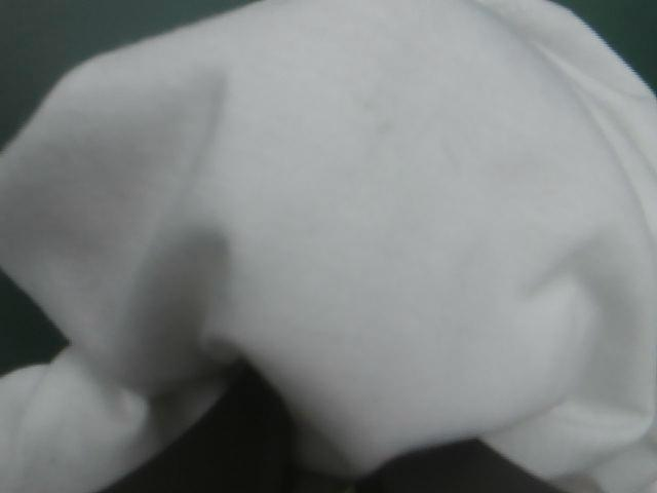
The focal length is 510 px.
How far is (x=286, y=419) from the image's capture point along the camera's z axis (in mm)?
76

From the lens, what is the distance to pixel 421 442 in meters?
0.068

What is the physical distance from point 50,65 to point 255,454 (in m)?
0.096

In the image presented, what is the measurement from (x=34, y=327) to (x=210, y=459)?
79 mm

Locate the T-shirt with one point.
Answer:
(359, 227)

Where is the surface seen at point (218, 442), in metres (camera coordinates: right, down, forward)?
(-0.014, 0.030, 0.070)

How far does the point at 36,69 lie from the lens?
11.4cm

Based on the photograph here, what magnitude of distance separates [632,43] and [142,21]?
12.7 cm

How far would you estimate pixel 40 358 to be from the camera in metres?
0.124

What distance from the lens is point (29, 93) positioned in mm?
114

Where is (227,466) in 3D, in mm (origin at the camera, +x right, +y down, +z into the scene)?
(-12, 30, 63)

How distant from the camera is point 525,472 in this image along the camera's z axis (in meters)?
0.062

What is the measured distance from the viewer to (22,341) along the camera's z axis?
0.123m

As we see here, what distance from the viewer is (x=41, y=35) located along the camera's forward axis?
11.4 centimetres
